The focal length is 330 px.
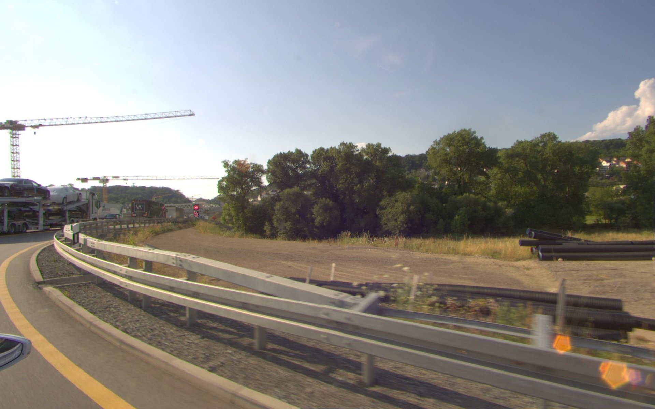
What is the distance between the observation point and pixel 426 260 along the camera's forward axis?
1572 cm

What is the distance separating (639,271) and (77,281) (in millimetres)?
17189

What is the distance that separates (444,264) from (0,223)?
1089 inches

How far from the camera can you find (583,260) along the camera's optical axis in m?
14.3

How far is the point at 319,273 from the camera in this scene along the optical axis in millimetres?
12235

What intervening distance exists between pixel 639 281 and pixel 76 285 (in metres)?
15.3

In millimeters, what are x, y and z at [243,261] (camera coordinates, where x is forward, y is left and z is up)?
(14670, 3683, -2163)

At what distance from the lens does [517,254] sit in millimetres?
16401

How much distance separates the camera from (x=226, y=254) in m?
16.8

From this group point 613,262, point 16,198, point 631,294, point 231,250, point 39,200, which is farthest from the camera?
point 39,200

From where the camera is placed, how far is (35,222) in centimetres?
2679

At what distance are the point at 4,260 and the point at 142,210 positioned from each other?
52140mm

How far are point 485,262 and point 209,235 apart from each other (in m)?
25.0

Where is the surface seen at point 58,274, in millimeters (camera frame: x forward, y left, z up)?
(8092, 6515, -1474)

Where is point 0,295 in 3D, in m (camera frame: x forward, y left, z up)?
(6.19, 6.05, -1.51)

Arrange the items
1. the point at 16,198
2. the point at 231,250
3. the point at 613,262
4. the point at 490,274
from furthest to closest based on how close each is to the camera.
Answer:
the point at 16,198 → the point at 231,250 → the point at 613,262 → the point at 490,274

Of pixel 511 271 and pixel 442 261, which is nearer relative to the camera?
pixel 511 271

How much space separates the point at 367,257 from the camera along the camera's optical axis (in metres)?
16.5

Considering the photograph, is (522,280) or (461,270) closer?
(522,280)

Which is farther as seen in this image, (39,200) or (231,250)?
(39,200)

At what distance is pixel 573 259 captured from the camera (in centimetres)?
1443

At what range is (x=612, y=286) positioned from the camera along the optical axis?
9.62m

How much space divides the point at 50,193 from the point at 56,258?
25043 millimetres
